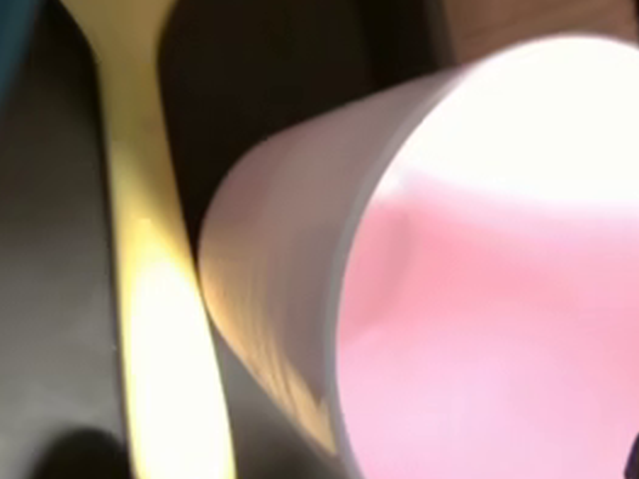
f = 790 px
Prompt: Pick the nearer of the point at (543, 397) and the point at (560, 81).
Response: The point at (560, 81) is closest.

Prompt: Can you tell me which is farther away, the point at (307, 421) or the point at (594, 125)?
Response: Farther: the point at (594, 125)

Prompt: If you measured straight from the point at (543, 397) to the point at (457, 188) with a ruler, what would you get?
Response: It's about 4.6 centimetres.

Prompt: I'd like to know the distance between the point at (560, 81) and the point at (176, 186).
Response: 8.0 centimetres

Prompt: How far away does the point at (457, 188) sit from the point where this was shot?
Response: Somewhere near 16.7 centimetres.

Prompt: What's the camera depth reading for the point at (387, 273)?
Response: The point at (387, 273) sits about 17.9 centimetres away.

